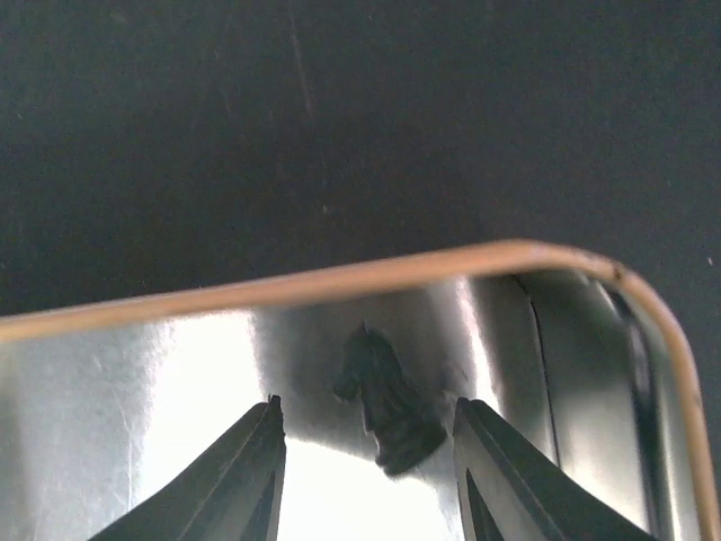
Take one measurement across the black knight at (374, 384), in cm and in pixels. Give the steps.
Real size ≈ 3.4 cm
Edge pixels: (347, 340), (422, 462)
Size in the image = √((422 - 347)² + (462 - 340)²) = 143 px
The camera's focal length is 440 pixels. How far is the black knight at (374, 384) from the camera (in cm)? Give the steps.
Distance = focal length · real size / size in the image = 440 · 3.4 / 143 = 10.5 cm
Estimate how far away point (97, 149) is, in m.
0.115
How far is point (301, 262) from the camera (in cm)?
11.2
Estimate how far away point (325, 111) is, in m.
0.113
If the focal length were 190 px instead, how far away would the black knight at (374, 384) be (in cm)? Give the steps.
Distance = focal length · real size / size in the image = 190 · 3.4 / 143 = 4.5 cm
